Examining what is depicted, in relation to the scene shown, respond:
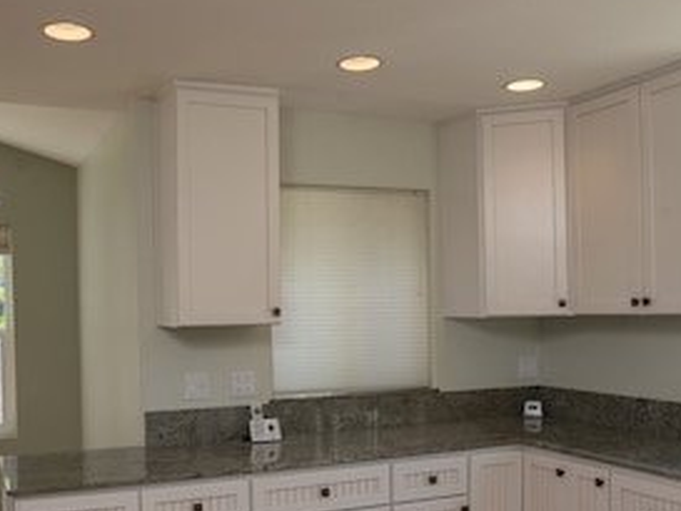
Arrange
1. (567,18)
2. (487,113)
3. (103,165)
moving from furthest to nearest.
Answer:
(103,165) → (487,113) → (567,18)

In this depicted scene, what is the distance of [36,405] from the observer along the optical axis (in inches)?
210

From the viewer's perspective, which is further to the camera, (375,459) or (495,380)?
(495,380)

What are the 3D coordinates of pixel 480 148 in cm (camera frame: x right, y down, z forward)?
(64, -48, 383)

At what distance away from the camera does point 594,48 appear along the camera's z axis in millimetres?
2989

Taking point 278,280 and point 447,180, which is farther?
point 447,180

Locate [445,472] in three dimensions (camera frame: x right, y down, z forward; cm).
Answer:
(44, 90, 334)

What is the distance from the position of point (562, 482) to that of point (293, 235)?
1643mm

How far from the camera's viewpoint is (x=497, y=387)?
13.7 ft

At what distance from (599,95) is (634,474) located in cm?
160

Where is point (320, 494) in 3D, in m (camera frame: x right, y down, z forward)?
(-0.07, 0.93, 3.13)

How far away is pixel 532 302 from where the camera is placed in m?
3.74

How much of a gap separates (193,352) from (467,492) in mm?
1311

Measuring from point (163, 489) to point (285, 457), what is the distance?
0.52 meters

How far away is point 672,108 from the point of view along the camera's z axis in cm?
319

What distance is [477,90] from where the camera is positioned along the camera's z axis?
11.6 feet

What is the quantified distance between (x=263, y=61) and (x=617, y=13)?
1230 mm

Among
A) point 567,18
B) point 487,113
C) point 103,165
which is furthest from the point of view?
point 103,165

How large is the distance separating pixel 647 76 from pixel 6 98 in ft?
8.54

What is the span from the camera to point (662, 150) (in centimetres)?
323

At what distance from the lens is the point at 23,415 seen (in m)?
5.32

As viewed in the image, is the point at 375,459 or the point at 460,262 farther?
the point at 460,262

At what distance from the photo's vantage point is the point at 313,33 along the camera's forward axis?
2.81m
